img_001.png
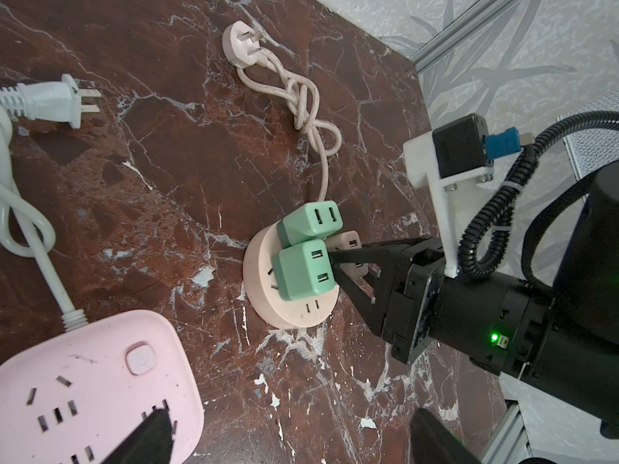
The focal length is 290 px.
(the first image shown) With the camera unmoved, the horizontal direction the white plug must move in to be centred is right.
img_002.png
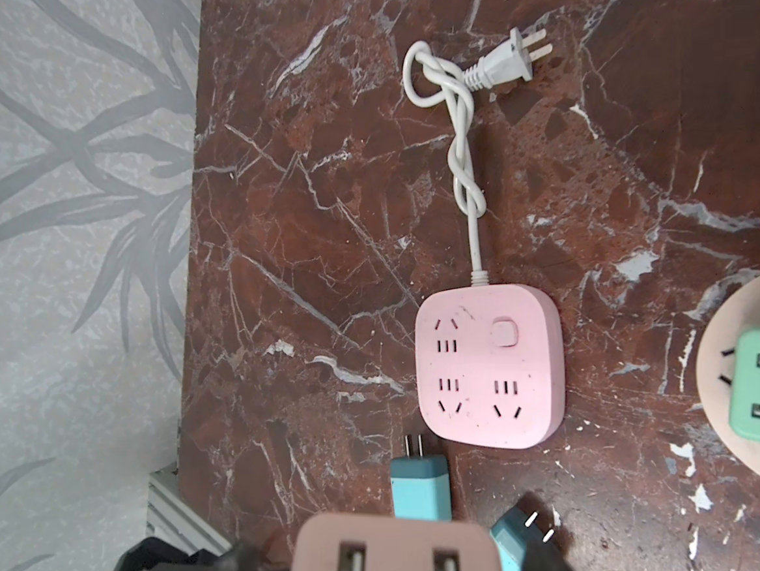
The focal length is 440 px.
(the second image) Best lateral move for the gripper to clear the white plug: left.
